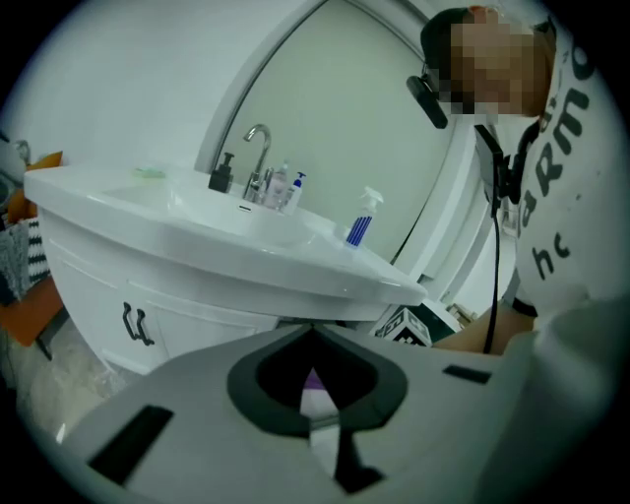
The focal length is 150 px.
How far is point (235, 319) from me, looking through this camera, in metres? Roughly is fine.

0.24m

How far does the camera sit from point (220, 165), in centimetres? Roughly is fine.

43cm

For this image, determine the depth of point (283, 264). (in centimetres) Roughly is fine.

18cm

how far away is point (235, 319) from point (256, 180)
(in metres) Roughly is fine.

0.46m

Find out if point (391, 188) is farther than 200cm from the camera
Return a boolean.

False

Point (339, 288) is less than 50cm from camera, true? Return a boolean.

True

